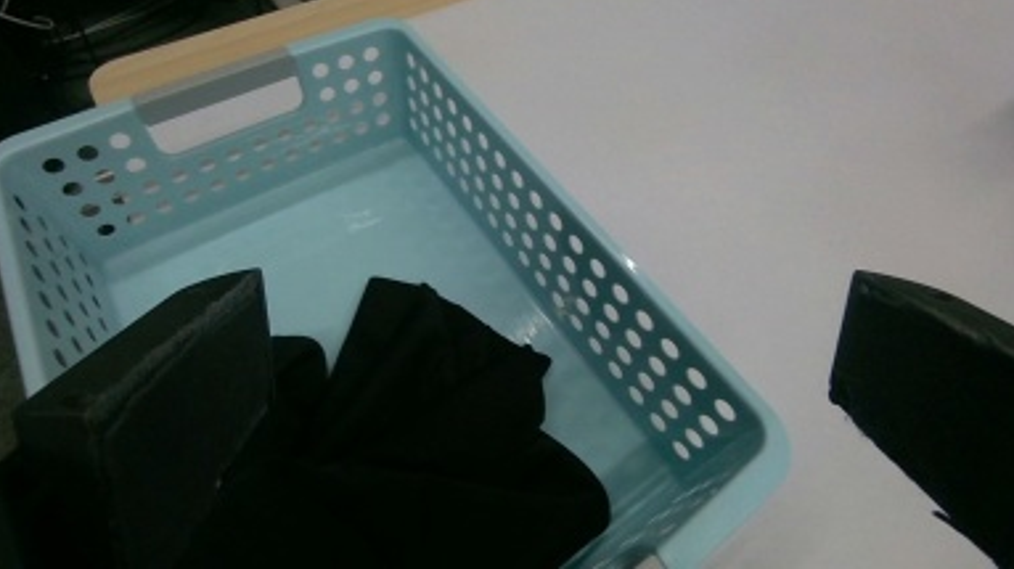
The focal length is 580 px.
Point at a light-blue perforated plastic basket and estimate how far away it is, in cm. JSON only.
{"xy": [324, 165], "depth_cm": 36.3}
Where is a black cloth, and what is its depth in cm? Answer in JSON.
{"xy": [419, 477], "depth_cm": 21.8}
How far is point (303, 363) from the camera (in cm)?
25.3
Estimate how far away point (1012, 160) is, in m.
0.404
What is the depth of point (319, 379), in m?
0.259
